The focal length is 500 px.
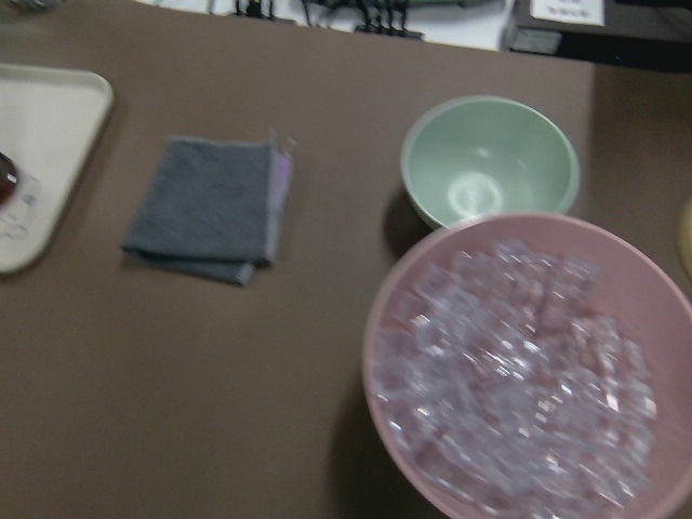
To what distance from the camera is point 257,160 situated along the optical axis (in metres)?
0.509

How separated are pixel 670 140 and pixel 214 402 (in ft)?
1.607

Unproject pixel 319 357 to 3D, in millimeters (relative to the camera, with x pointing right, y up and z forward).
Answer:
(-23, -82, 410)

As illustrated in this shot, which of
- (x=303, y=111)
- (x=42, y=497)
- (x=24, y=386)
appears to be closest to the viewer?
(x=42, y=497)

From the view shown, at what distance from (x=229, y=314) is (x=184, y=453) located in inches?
4.54

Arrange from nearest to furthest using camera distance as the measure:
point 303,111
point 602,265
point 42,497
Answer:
point 602,265, point 42,497, point 303,111

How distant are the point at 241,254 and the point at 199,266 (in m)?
0.040

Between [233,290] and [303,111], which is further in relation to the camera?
[303,111]

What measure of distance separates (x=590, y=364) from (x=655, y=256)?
0.163 metres

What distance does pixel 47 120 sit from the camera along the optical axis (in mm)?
548

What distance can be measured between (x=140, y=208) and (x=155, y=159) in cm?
6.1

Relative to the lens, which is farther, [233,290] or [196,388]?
[233,290]

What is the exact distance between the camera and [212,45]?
58.9 cm

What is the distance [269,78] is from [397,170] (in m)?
0.190

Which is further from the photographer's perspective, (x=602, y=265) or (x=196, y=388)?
(x=196, y=388)

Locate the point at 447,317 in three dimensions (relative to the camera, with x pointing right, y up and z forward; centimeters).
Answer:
(6.6, -4.0, 33.3)

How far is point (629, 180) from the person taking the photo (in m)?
0.470

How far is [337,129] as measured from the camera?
521 millimetres

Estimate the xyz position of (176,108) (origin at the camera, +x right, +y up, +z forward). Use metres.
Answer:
(-0.187, 0.163, 0.547)

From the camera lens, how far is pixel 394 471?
370 millimetres

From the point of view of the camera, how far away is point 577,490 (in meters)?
0.292

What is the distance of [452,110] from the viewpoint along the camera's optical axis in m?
0.452

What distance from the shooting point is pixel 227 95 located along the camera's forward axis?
552mm
